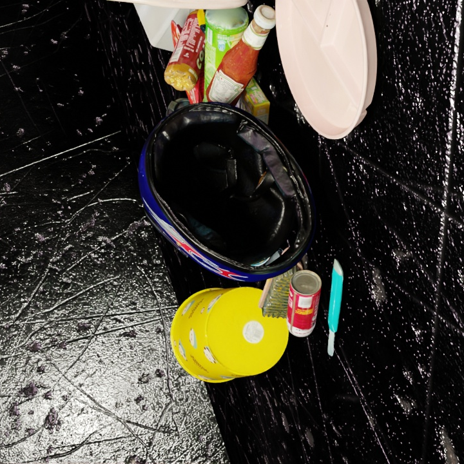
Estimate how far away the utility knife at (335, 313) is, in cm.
96.3
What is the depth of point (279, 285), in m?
1.059
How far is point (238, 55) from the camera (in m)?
0.898
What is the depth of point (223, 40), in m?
1.000
